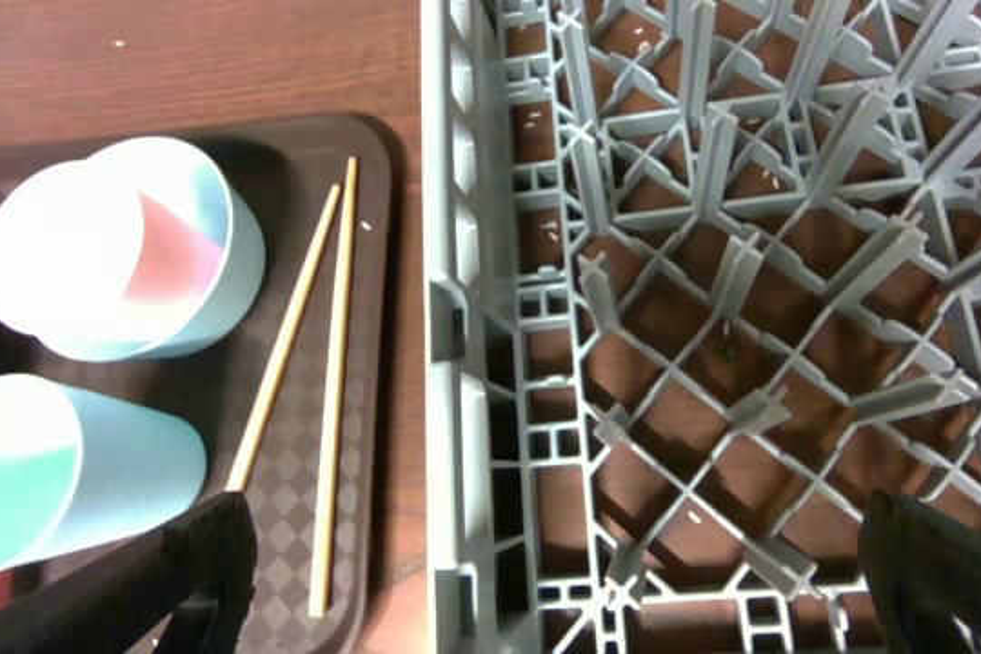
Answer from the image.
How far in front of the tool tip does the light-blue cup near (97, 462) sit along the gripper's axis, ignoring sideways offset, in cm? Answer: 11.8 centimeters
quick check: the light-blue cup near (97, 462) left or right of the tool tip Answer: left
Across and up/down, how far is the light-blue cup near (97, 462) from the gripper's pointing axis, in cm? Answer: 18.8 centimeters to the left, then 7.7 centimeters down
